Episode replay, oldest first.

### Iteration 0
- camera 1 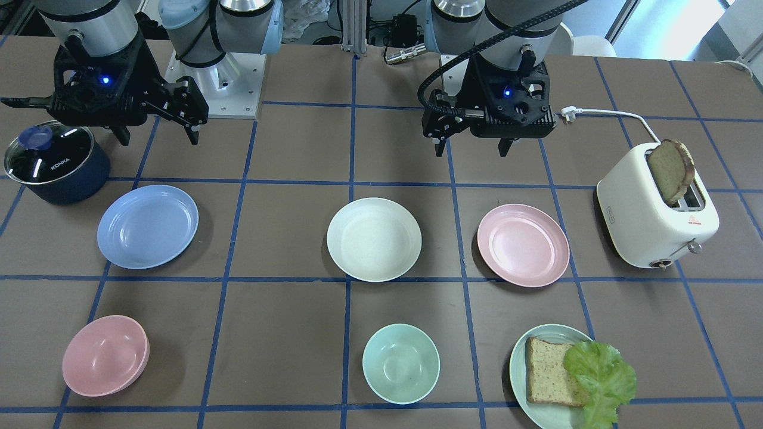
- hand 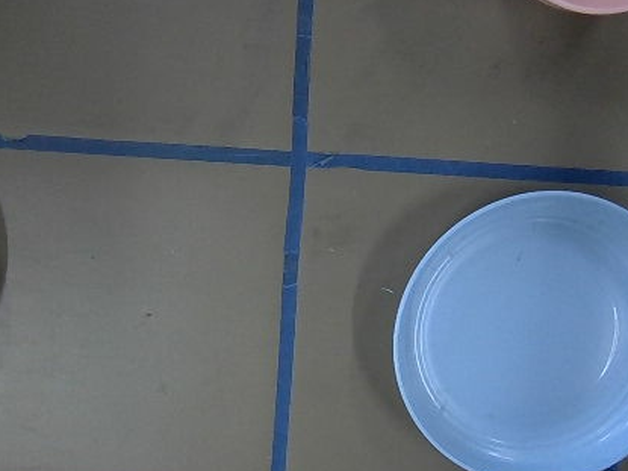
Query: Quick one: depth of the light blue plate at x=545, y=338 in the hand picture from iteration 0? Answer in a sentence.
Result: It's 48.0 centimeters away.

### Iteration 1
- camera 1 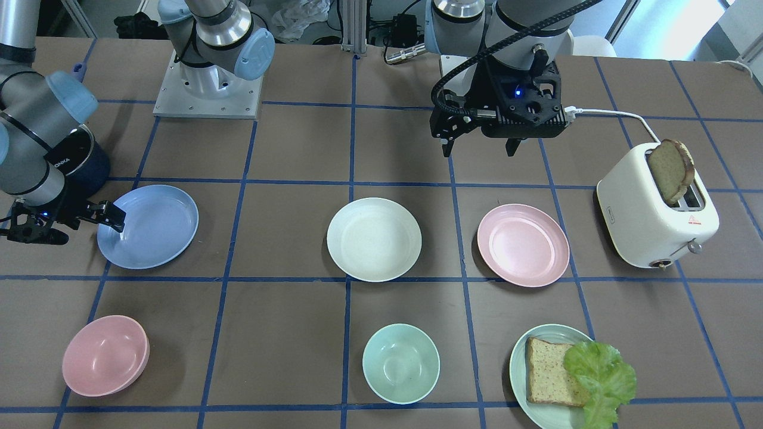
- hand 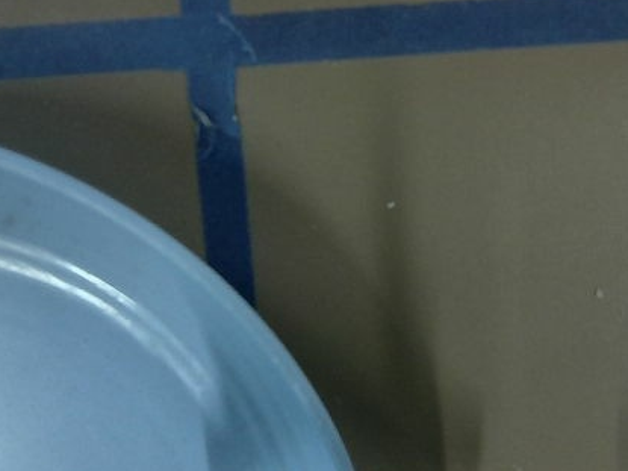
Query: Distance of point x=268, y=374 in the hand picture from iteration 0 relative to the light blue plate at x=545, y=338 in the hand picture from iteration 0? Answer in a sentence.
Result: It's about 19.3 centimeters.
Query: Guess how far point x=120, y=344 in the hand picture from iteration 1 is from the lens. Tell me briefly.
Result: Around 15.0 centimeters.
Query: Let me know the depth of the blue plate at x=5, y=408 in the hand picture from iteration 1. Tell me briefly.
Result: Roughly 15.4 centimeters.
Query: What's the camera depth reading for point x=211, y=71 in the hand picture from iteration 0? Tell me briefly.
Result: Depth: 45.5 centimeters.
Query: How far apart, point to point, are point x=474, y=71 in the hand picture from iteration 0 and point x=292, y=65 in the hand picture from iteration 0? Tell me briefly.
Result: 11.8 centimeters
